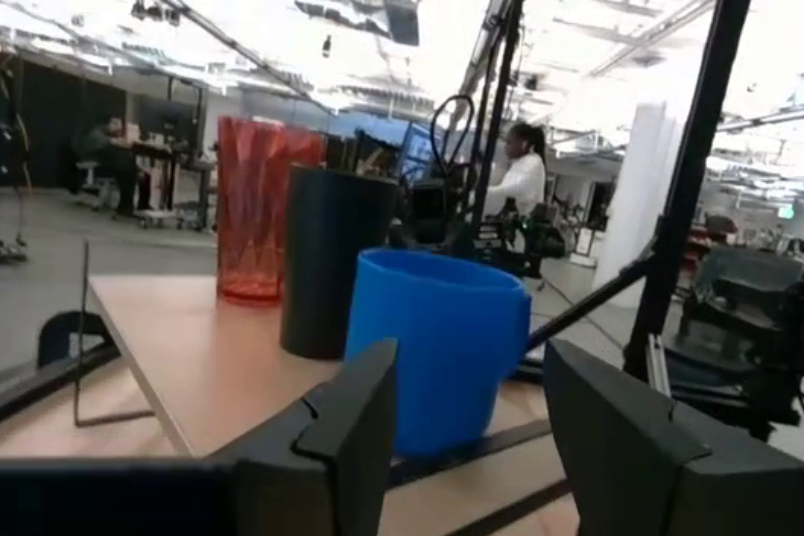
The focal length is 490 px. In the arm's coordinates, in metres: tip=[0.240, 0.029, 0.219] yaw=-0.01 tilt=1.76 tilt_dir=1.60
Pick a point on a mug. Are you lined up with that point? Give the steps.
Mug: at (435, 349)
Going straight down, the gripper lands: below the image
Gap right in the image ≈ -0.005 m
Gap up in the image ≈ 0.098 m
Image right, in the arm's axes = (cos(yaw), sin(yaw)) = (cos(-0.01), sin(-0.01)) = (1.000, -0.010)
Image up, in the arm's axes = (-sin(yaw), cos(yaw)) = (0.010, 1.000)
Move = gap right × image right + gap up × image up = -0.005 × (1.000, -0.010) + 0.098 × (0.010, 1.000) = (-0.004, 0.098) m
New position = tip + move = (0.240, 0.029) + (-0.004, 0.098) = (0.236, 0.127) m
Distance to move = √((-0.004)² + 0.098²) = 0.098 m
Lined up (within 0.02 m)? 0.098 ≥ 0.02, so no
